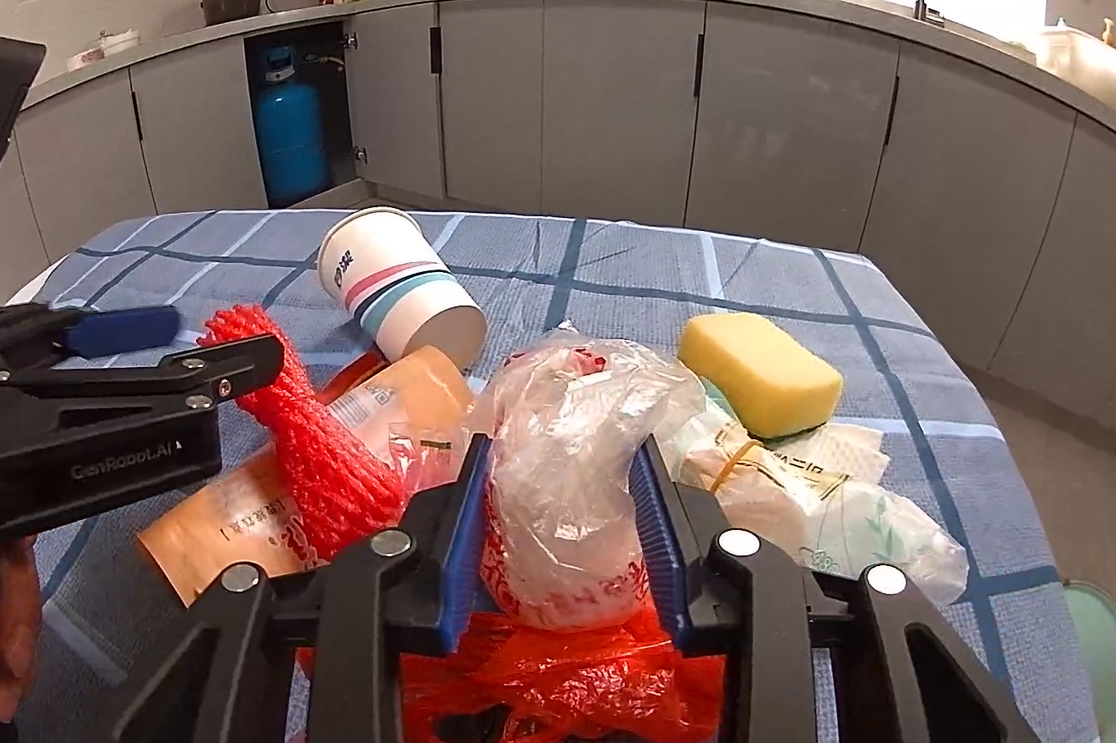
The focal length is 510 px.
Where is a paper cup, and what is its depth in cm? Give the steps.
Pixel: (376, 265)
Edges: (365, 329), (441, 260)
Size in pixels = sqrt((441 - 365)**2 + (329 - 260)**2) = 103 px
Real size ~ 5.1 cm
Depth = focal length * real size / size in pixels = 510 * 5.1 / 103 = 25.3 cm
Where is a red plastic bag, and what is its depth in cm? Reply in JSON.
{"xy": [622, 679], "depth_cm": 9.9}
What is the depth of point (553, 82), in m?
1.203
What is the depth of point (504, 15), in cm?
117.4
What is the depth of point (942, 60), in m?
0.669
